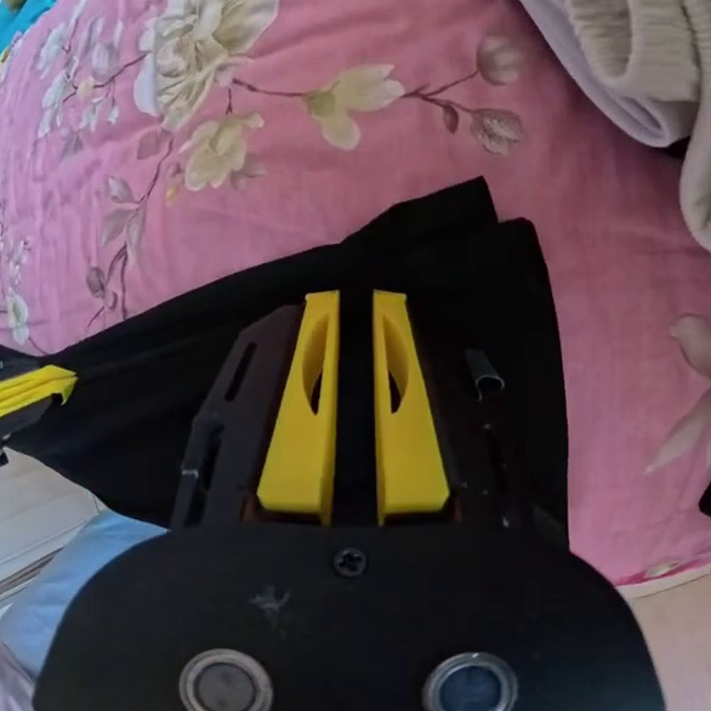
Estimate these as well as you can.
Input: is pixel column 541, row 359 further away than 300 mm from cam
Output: No
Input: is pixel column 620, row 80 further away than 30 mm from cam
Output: Yes
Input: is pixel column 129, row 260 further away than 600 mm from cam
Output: No
